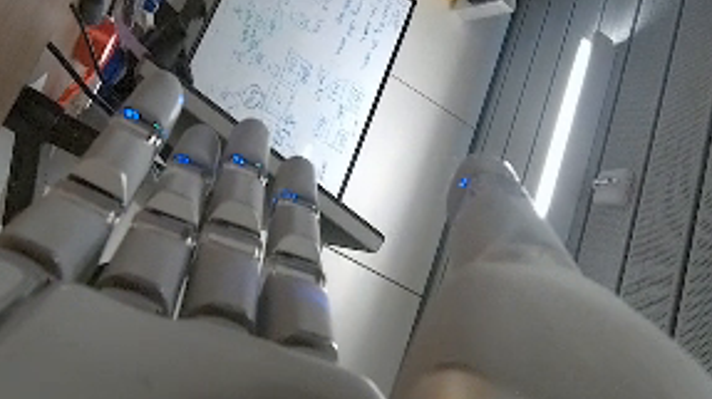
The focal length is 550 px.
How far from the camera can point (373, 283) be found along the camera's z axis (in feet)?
8.724

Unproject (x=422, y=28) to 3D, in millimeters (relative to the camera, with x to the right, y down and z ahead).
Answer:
(351, -849, 2944)

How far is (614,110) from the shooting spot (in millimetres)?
2191

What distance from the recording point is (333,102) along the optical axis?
7.684ft

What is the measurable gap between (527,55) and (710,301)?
1.654 m

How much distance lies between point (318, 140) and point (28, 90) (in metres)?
1.745

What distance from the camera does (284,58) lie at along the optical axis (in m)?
2.277

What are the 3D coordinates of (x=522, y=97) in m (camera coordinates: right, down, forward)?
(0.818, -0.470, 2.770)

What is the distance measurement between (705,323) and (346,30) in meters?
1.657

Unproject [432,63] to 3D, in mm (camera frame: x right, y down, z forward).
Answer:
(403, -676, 2944)

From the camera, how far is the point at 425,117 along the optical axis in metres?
2.889

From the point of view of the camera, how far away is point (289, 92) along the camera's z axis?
7.430ft

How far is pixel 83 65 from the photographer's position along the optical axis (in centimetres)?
95.7

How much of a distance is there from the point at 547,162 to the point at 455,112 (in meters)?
0.885

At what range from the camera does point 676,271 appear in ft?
5.463

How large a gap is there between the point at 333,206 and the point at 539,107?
2148mm

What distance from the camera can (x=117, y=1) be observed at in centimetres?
103.0
